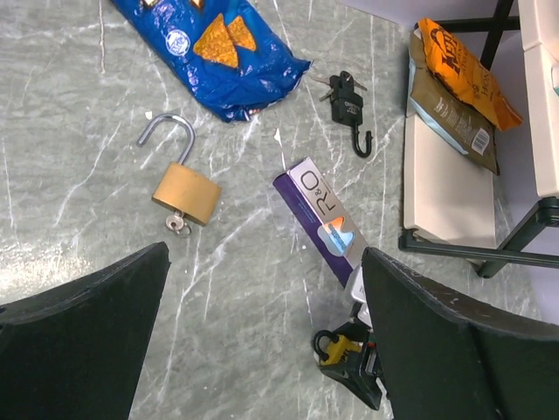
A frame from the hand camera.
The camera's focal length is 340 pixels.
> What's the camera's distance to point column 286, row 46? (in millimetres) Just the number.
501
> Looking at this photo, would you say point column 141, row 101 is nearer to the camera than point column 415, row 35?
Yes
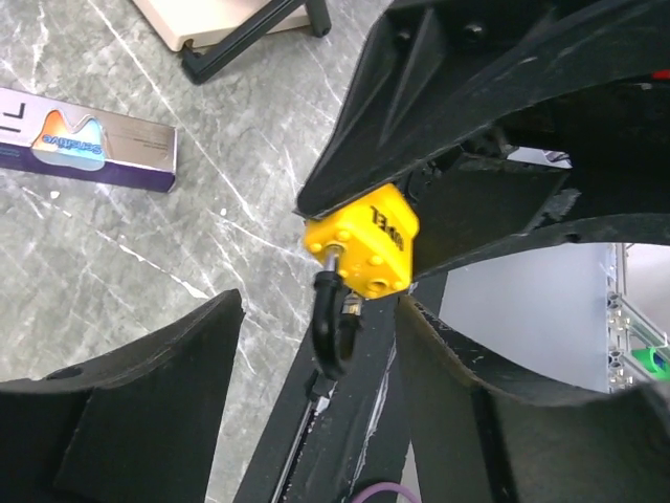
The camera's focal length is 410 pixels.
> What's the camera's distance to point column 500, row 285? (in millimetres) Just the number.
610
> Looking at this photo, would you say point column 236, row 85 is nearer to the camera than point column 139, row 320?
No
